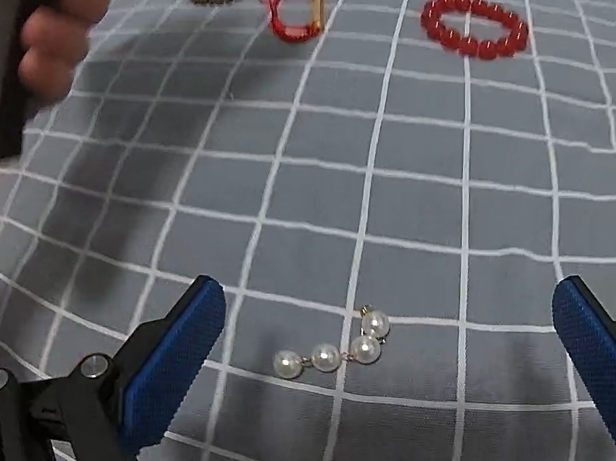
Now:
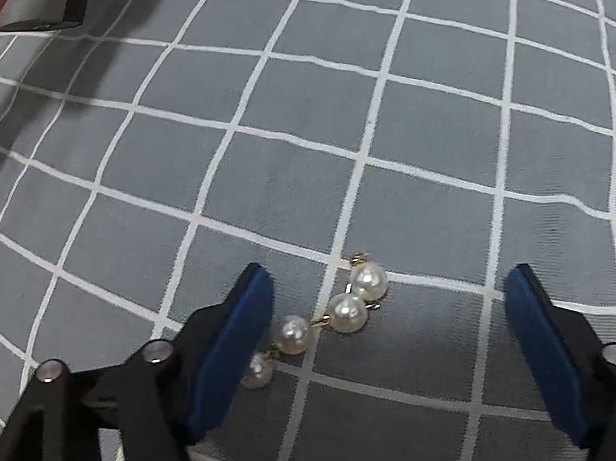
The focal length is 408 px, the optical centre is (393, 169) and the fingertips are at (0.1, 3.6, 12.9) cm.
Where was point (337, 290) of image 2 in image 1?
[355, 333]
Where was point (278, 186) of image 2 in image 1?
[303, 263]
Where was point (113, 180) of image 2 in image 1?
[166, 266]
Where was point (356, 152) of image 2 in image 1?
[356, 233]
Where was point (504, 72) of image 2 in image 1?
[463, 156]
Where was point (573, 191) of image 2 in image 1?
[521, 244]
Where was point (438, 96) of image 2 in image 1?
[413, 183]
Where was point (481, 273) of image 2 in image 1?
[456, 311]
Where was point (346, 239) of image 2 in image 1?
[355, 296]
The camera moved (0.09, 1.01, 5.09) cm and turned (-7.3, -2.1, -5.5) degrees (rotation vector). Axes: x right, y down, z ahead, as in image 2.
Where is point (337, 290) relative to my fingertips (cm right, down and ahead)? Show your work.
In image 1: (355, 333)
Lens distortion: too large to triangulate
Depth by eye: about 11.7 cm
Right of the camera: about -1.7 cm
Down from the camera: about 3.6 cm
From the fingertips = (right, down, depth) - fingertips = (-1.7, 3.6, 11.7) - (0.1, 3.6, 12.9) = (-1.8, 0.0, -1.2) cm
If I closed now, would that point be between the fingertips? yes
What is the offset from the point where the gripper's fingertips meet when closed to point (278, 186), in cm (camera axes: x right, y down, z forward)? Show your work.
In image 1: (303, 263)
Lens distortion: small
Corrected for the turn = (303, 263) rotated by (7.3, 2.1, 5.5) degrees = (314, 201)
Parallax in x = 314 - 278 = 36 px
Pixels from centre = 314 - 393 = -79 px
Depth = (focal length * move right - pixels from centre * move ahead) / parallax = (408 * 0.09 - (-79) * 5.09) / 36 = (36.72 - (-402.11)) / 36 = 438.83 / 36 = 12.2 cm
Right of the camera = (x - centre x) * depth / focal length = (278 - 393) * 12.2 / 408 = -3.4 cm
Down from the camera = (y - centre y) * depth / focal length = (186 - 169) * 12.2 / 408 = 0.5 cm
From the fingertips = (right, down, depth) - fingertips = (-3.4, 0.5, 12.2) - (0.1, 3.6, 12.9) = (-3.5, -3.1, -0.7) cm
If I closed now, would that point be between the fingertips? no
